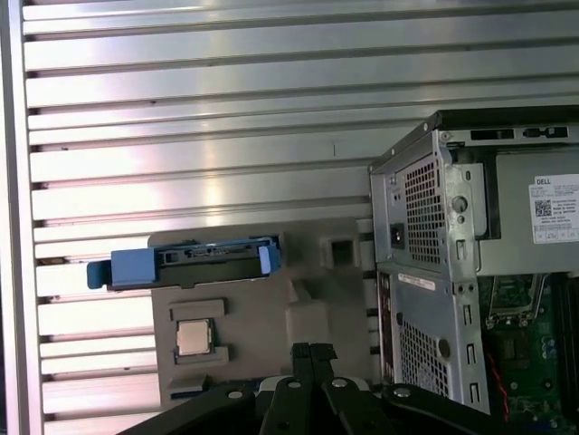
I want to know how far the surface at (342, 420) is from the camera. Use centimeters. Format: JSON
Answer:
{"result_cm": 9}
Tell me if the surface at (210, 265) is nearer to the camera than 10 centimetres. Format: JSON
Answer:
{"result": false}
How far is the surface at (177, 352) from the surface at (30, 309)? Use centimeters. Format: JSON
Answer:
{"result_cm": 16}
